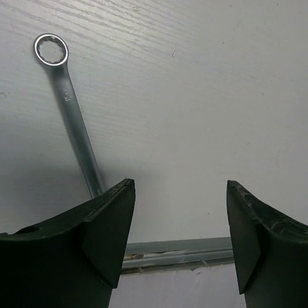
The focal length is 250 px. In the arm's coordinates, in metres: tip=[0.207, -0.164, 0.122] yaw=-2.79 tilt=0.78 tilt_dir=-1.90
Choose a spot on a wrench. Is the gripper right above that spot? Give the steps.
Wrench: at (68, 106)
Where the gripper would land: (122, 144)
Offset right in the image ≈ -0.042 m
Offset up in the image ≈ 0.039 m
Image right, in the arm's axes = (cos(yaw), sin(yaw)) = (cos(-2.79), sin(-2.79)) = (-0.939, -0.344)
Image up, in the arm's axes = (-sin(yaw), cos(yaw)) = (0.344, -0.939)
Move = offset right * image right + offset up * image up = -0.042 * (-0.939, -0.344) + 0.039 * (0.344, -0.939) = (0.053, -0.022) m
Goal = tip + move = (0.207, -0.164) + (0.053, -0.022) = (0.260, -0.186) m
Length of the move = sqrt(0.053^2 + (-0.022)^2) = 0.057 m
Lined up (within 0.02 m)? 0.057 >= 0.02, so no
